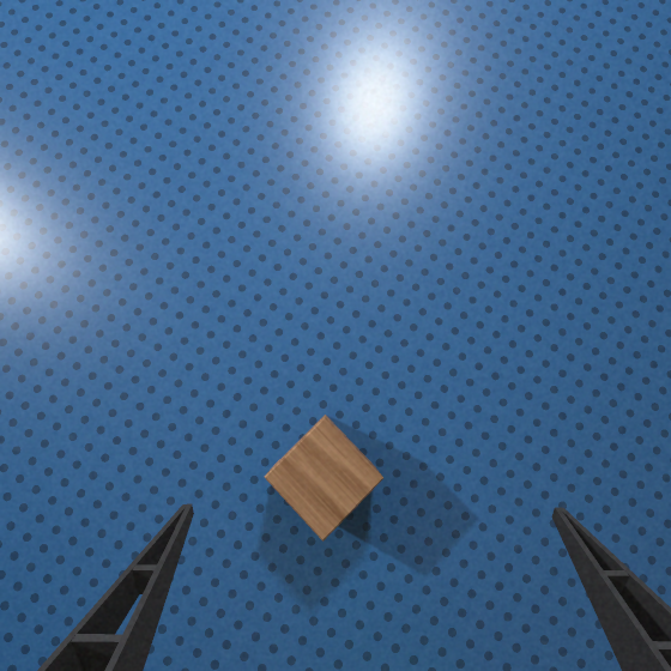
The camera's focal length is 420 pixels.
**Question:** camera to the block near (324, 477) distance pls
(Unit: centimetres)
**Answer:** 22.9cm.

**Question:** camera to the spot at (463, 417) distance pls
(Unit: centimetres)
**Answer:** 28.2cm.

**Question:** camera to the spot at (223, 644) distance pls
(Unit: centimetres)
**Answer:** 25.8cm.

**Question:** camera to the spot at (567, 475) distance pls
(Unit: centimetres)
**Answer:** 27.7cm.

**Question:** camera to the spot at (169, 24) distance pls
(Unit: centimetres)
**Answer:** 32.4cm.

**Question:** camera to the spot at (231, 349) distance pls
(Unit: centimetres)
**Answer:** 28.6cm.

